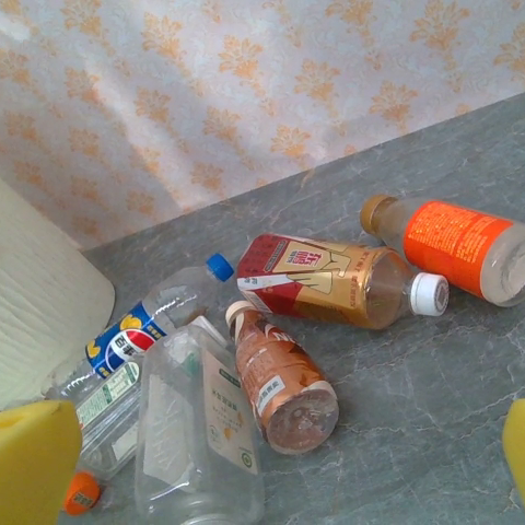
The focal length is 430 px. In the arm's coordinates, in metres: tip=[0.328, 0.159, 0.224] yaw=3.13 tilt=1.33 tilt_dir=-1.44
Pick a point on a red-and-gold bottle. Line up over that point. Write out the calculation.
Red-and-gold bottle: at (313, 273)
Going straight down, the gripper lands: below the image
Error right in the image ≈ -0.057 m
Error up in the image ≈ 0.198 m
Image right, in the arm's axes = (cos(yaw), sin(yaw)) = (cos(3.13), sin(3.13)) = (-1.000, 0.012)
Image up, in the arm's axes = (-sin(yaw), cos(yaw)) = (-0.012, -1.000)
Move = error right × image right + error up × image up = -0.057 × (-1.000, 0.012) + 0.198 × (-0.012, -1.000) = (0.055, -0.199) m
Target = tip + move = (0.328, 0.159) + (0.055, -0.199) = (0.383, -0.040) m
Length of the move = √(0.055² + (-0.199)²) = 0.206 m
Lined up before moving (within 0.02 m)? 0.206 ≥ 0.02, so no
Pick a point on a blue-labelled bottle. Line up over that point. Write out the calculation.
Blue-labelled bottle: at (125, 346)
Going straight down, the gripper lands: below the image
Error right in the image ≈ -0.278 m
Error up in the image ≈ 0.216 m
Image right, in the arm's axes = (cos(yaw), sin(yaw)) = (cos(3.13), sin(3.13)) = (-1.000, 0.012)
Image up, in the arm's axes = (-sin(yaw), cos(yaw)) = (-0.012, -1.000)
Move = error right × image right + error up × image up = -0.278 × (-1.000, 0.012) + 0.216 × (-0.012, -1.000) = (0.275, -0.219) m
Target = tip + move = (0.328, 0.159) + (0.275, -0.219) = (0.603, -0.060) m
Length of the move = √(0.275² + (-0.219)²) = 0.352 m
Lined up before moving (within 0.02 m)? 0.352 ≥ 0.02, so no
